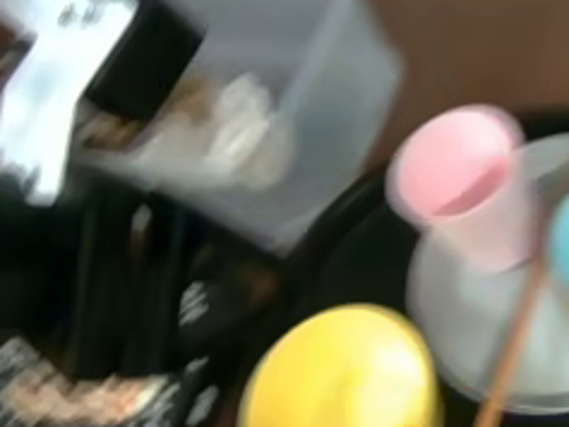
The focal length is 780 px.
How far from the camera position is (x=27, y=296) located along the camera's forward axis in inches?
10.97

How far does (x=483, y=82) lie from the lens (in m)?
0.59

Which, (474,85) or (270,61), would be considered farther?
(270,61)

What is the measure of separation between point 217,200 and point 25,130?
34.5 cm

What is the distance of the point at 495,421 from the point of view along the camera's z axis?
41.0 centimetres

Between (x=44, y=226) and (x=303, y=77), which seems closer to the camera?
(x=44, y=226)

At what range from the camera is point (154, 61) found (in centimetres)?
29.9

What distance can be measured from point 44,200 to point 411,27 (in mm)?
444

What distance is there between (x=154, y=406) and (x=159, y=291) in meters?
0.32

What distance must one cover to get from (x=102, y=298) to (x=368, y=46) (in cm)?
35.2

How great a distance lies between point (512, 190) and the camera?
0.42m

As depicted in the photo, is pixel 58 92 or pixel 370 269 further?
pixel 370 269

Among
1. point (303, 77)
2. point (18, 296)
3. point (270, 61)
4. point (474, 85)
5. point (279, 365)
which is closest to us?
point (18, 296)

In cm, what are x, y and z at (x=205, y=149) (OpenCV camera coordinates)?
(-5.7, -4.8, 64.1)

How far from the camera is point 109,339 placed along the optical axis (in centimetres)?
27.6

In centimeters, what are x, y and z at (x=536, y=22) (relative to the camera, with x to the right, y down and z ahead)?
(19.5, -14.9, 59.0)

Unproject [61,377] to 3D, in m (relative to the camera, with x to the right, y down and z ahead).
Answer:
(-0.072, 0.055, 0.275)

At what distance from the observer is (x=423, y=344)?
0.48 meters

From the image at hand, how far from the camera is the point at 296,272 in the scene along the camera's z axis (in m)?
0.56

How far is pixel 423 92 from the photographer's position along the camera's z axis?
61.1cm

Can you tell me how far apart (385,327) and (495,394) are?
8.0 cm

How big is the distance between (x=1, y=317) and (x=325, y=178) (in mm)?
342

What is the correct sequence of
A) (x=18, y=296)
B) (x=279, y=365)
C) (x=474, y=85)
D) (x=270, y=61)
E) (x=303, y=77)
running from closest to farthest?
(x=18, y=296) < (x=279, y=365) < (x=303, y=77) < (x=474, y=85) < (x=270, y=61)
